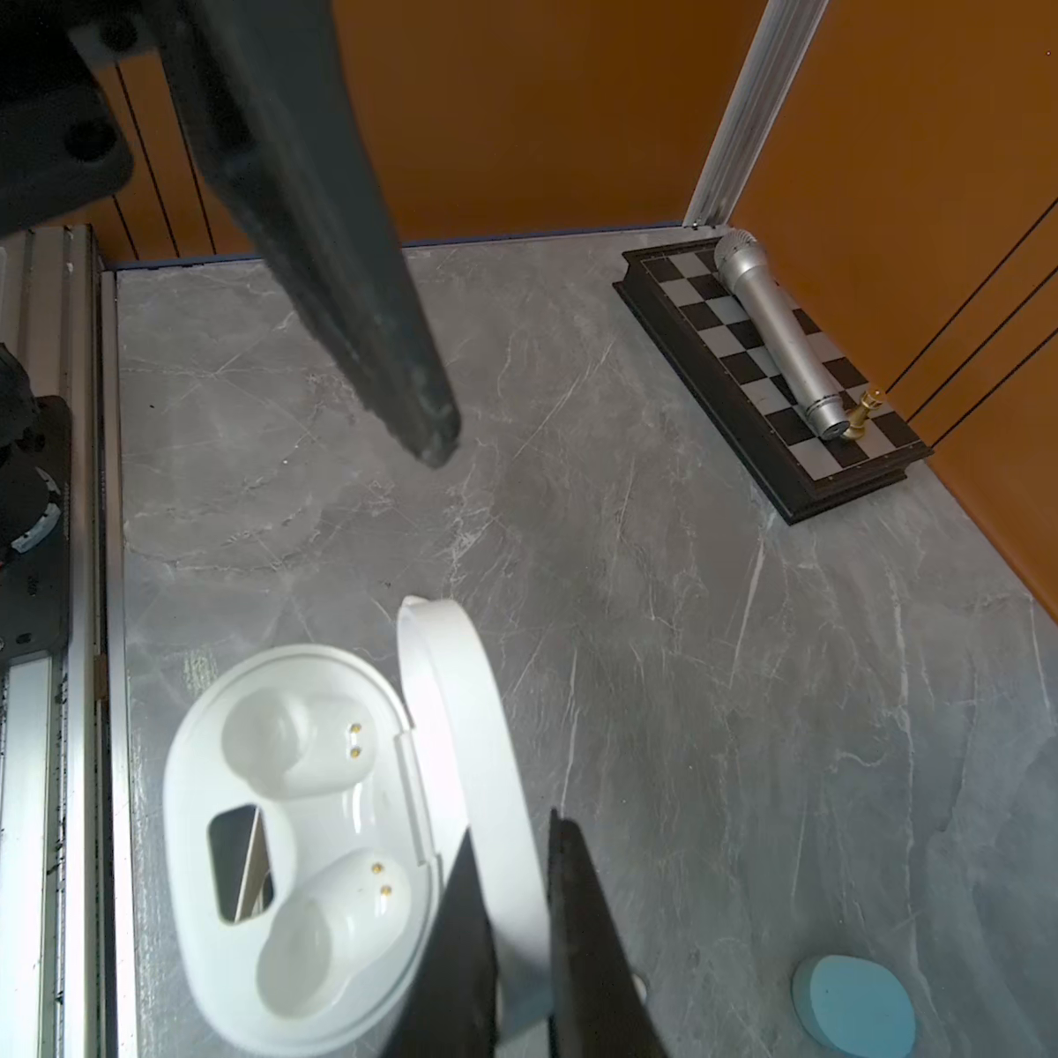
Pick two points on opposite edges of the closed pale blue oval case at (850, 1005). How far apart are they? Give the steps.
Physical size: about 6.3 cm
Edge pixels: (793, 1005), (912, 1005)
Size in pixels = 912 - 793 = 119 px
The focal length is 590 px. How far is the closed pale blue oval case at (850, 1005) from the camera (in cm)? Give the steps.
Depth = focal length * physical size / size in pixels = 590 * 6.3 / 119 = 31.2 cm
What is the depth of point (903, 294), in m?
0.610
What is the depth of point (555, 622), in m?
0.431
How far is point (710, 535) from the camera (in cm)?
49.7
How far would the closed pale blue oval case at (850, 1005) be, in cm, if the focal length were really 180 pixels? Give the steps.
Depth = focal length * physical size / size in pixels = 180 * 6.3 / 119 = 9.5 cm
